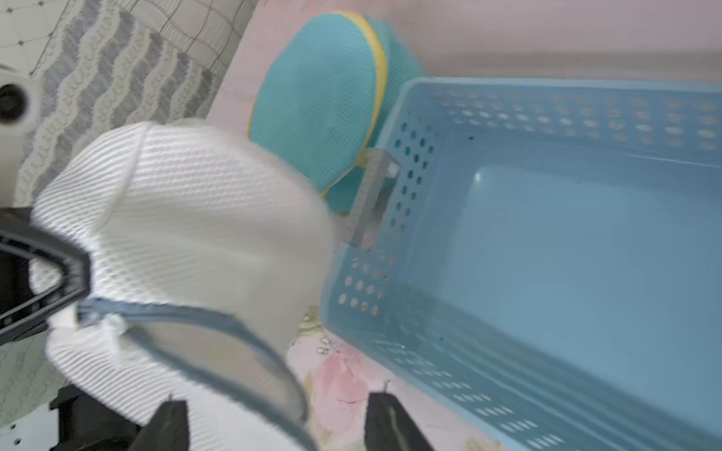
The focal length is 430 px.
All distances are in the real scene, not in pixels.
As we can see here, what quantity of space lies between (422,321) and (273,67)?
27.9 cm

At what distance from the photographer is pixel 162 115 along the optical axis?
683mm

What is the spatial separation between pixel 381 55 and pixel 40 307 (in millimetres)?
307

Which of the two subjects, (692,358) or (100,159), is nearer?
(100,159)

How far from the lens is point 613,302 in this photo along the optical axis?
342 millimetres

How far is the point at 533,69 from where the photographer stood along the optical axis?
1.358ft

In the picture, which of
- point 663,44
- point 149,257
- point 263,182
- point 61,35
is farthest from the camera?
point 61,35

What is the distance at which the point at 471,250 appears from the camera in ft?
1.311

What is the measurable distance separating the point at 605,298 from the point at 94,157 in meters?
0.338

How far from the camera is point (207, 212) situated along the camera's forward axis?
191 mm

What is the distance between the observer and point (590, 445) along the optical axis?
329mm

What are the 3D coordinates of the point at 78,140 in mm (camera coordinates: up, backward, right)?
(122, -590, -440)

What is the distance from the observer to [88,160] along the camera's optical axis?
0.604 feet

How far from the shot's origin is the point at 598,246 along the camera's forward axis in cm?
35.4

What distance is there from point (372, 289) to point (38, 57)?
54.8cm

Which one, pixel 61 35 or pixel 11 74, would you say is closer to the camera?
pixel 11 74

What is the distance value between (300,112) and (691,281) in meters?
0.302

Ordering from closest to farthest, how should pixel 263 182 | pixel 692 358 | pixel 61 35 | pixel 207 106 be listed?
1. pixel 263 182
2. pixel 692 358
3. pixel 61 35
4. pixel 207 106

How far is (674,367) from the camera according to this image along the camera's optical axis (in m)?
0.319

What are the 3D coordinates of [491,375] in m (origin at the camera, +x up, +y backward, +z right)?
(-0.103, -0.369, 0.092)

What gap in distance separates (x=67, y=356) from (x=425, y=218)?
1.028 ft

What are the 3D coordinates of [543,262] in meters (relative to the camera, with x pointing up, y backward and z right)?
(-0.023, -0.370, 0.132)

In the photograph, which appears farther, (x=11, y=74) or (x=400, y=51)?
(x=400, y=51)
